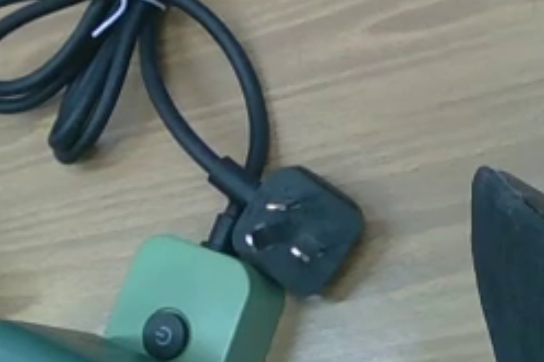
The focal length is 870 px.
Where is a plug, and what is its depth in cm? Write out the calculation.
Location: (299, 229)
Opposite edges: (249, 197), (344, 260)
Size in the image = √((344 − 249)² + (260 − 197)²) = 114 px
True size ≈ 3.6 cm
Depth = focal length × true size / size in the image = 870 × 3.6 / 114 = 27.5 cm
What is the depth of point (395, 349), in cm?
27.7
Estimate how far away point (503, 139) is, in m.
0.29
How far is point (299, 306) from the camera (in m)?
0.29
